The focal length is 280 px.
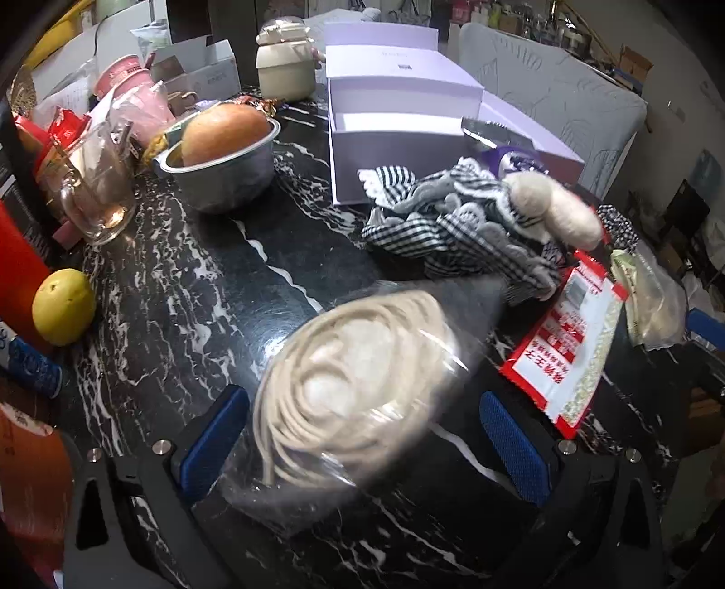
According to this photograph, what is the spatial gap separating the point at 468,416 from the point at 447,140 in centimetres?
16.6

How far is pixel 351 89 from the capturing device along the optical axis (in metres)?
0.280

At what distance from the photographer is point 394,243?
0.447 ft

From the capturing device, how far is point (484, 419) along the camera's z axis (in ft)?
0.334

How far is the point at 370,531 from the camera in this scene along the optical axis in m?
0.088

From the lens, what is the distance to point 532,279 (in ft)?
0.356

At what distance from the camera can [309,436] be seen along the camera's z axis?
0.088 metres

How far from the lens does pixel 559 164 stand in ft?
0.542

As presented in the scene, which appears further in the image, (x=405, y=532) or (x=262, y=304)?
(x=262, y=304)

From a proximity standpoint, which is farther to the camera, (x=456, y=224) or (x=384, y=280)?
(x=384, y=280)

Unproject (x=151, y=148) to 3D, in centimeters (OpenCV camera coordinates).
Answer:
(-25.0, -18.8, 21.9)

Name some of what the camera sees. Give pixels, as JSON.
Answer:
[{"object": "cord bag", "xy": [358, 384]}]

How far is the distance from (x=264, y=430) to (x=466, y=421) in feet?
0.289

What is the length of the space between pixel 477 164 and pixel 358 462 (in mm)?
157

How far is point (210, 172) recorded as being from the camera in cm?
14.6

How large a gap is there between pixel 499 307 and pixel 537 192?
0.077 m

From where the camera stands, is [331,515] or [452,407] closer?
[331,515]

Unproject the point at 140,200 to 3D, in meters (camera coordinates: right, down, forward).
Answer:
(-0.247, -0.118, 0.221)
